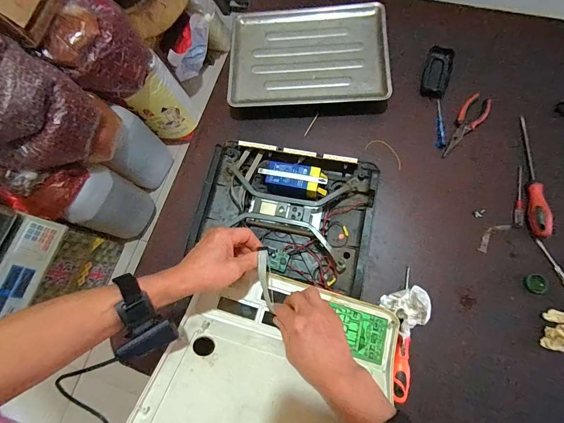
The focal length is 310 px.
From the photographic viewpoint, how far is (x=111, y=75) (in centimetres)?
105.4

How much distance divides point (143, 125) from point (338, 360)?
1.246m

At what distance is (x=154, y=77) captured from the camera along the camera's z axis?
117.4 cm

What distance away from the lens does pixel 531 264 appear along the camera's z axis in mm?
558

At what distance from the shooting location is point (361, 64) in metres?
0.678

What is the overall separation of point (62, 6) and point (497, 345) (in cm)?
141.7

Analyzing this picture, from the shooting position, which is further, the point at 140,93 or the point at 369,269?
the point at 140,93

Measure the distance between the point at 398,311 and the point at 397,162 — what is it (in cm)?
29.6

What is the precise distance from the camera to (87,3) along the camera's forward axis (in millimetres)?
1009

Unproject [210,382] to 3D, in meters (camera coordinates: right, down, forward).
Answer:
(-0.097, 0.232, 0.424)

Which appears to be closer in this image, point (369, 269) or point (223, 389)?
point (223, 389)

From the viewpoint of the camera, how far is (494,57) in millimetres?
667

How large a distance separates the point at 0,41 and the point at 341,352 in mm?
1100

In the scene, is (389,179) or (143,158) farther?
(143,158)

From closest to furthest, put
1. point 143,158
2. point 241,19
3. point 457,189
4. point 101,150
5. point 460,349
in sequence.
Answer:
1. point 460,349
2. point 457,189
3. point 241,19
4. point 101,150
5. point 143,158

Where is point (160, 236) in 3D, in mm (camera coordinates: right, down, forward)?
(-255, 52, 658)

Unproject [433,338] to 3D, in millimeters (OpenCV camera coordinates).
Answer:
(265, 221, 547)

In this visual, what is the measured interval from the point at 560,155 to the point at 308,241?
53.1cm

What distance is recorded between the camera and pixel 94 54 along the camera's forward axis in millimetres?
1003

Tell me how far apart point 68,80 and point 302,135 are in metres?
0.752

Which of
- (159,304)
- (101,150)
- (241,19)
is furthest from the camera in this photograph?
(101,150)

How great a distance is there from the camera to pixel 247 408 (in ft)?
1.340

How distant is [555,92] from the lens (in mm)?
628
